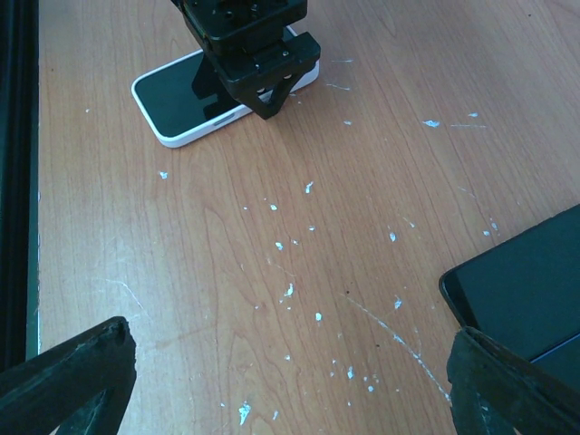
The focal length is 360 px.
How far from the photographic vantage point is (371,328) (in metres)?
0.239

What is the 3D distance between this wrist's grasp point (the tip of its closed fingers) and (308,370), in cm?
15.0

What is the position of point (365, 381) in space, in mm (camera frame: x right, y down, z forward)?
(49, 107, 227)

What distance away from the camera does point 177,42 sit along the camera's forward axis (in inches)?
12.88

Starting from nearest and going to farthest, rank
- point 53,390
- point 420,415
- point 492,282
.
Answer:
point 53,390 < point 420,415 < point 492,282

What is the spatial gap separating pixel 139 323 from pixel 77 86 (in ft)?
0.709

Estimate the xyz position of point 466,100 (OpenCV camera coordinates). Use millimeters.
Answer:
(154, -101, 306)

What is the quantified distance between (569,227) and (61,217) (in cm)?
38.0

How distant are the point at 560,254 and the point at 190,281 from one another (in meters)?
0.264

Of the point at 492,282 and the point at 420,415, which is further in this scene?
the point at 492,282

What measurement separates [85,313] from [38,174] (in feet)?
0.399

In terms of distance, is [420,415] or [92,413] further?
[420,415]

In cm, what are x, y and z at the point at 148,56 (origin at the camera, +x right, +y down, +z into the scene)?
(-12.9, -14.5, 32.1)

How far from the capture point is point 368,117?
29.9cm

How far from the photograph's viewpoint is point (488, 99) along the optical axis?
1.007ft

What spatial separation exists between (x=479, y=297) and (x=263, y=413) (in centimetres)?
16.3

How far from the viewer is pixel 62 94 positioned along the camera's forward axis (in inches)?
12.02

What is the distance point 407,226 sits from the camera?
265mm

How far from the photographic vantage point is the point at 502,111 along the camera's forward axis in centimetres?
30.3

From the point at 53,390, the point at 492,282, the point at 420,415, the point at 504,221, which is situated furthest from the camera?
the point at 504,221

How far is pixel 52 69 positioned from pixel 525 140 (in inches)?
16.38

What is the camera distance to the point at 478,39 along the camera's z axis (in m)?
0.331

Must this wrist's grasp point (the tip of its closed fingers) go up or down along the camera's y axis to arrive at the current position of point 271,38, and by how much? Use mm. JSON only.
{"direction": "up", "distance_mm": 143}

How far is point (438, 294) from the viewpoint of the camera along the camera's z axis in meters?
0.247

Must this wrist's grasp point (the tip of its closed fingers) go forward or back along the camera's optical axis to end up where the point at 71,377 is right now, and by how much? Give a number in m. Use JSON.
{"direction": "back", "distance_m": 0.026}

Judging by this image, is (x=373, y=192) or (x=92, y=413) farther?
(x=373, y=192)

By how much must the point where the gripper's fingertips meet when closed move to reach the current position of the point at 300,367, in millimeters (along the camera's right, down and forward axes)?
(5, 66, 134)
